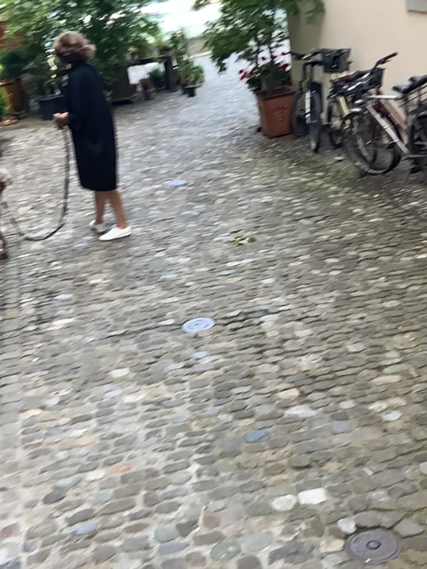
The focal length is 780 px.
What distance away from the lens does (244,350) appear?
4112 millimetres

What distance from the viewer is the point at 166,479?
311cm

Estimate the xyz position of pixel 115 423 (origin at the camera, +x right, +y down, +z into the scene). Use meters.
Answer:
(-0.45, 0.64, 3.58)

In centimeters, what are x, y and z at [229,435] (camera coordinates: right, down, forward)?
(7, 65, 337)

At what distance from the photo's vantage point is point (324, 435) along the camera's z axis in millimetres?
3253

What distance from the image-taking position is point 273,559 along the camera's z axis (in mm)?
2566

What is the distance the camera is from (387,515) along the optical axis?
8.82ft

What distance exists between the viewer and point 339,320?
168 inches

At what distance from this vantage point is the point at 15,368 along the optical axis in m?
4.27

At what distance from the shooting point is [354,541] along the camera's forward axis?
8.50 ft

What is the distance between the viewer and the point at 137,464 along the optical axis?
3238 mm
